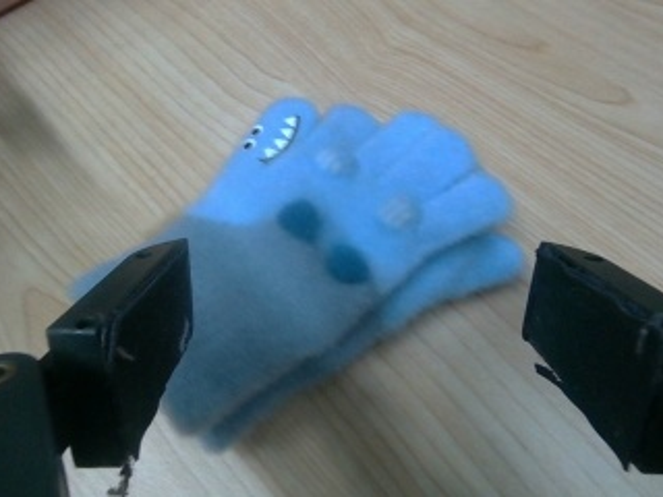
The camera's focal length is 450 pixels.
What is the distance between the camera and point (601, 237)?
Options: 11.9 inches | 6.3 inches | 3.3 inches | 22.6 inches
6.3 inches

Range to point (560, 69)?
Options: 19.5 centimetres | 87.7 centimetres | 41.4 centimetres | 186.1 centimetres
19.5 centimetres

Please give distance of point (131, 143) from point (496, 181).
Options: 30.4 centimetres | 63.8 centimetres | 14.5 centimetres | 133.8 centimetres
14.5 centimetres

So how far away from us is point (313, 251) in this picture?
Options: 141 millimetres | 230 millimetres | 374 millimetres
141 millimetres

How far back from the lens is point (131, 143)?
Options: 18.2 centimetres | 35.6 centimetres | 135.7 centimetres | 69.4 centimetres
18.2 centimetres

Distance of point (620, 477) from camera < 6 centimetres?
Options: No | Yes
No

